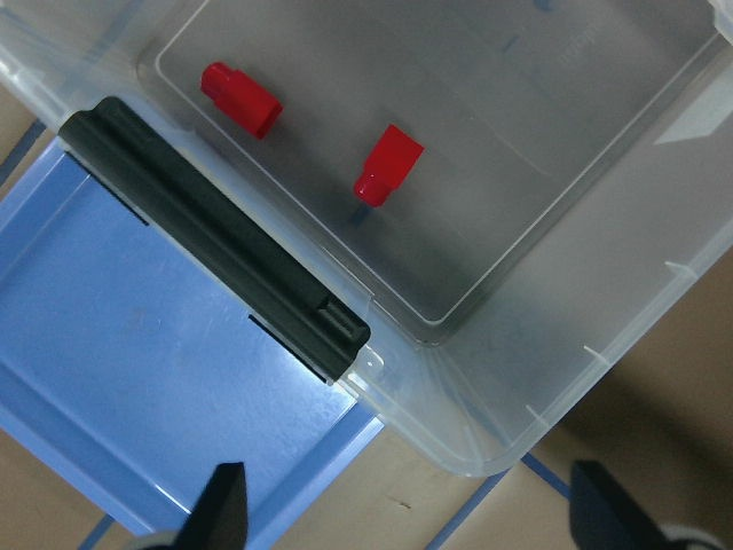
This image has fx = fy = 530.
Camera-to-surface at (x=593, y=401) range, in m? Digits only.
0.455
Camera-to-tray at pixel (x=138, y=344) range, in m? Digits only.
0.436
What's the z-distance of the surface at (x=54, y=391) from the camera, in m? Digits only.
0.439
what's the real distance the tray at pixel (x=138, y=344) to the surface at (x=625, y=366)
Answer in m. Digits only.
0.410
